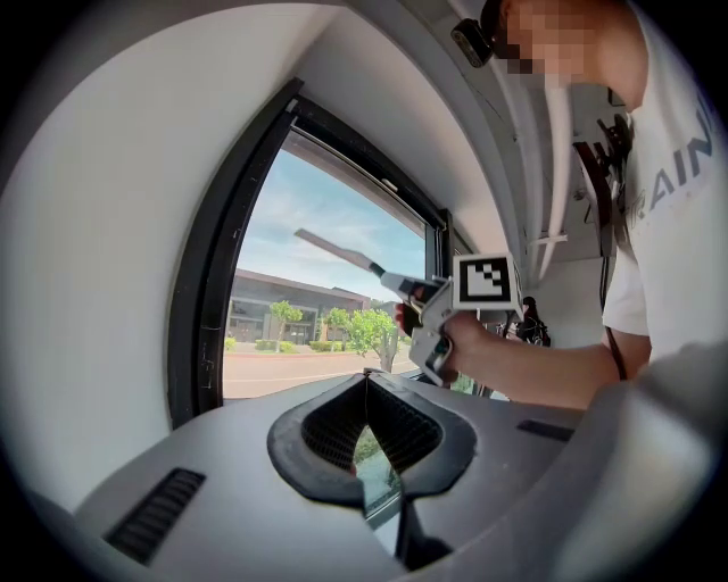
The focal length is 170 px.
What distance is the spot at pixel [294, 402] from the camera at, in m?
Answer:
Somewhere near 0.069 m.
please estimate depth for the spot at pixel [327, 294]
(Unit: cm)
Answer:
The spot at pixel [327, 294] sits about 48.8 cm away.
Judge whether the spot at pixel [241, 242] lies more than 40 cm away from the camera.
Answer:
No
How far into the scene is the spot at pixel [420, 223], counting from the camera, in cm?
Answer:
About 87.3 cm from the camera.
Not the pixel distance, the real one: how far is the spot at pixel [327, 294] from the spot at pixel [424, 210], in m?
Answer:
roughly 0.580 m
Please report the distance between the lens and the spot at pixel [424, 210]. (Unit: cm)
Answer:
Close to 71.5 cm.
